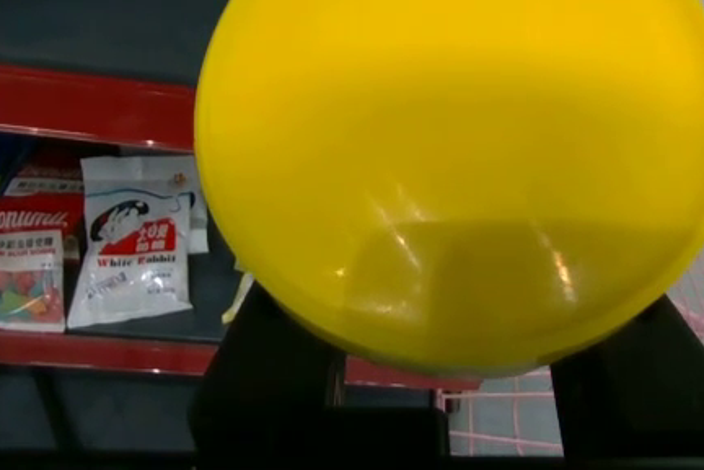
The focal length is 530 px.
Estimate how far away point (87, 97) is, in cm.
31.4
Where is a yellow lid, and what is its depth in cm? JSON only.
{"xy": [466, 111], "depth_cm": 7.4}
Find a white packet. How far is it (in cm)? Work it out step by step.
Pixel: (132, 283)
Opposite edges: (128, 319), (141, 183)
Apparent size = √((141 - 128)² + (319 - 183)²) = 137 px
Actual size ≈ 17.5 cm
Depth = focal length × actual size / apparent size = 530 × 17.5 / 137 = 67.7 cm
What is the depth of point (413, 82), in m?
0.076
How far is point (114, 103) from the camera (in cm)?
31.5
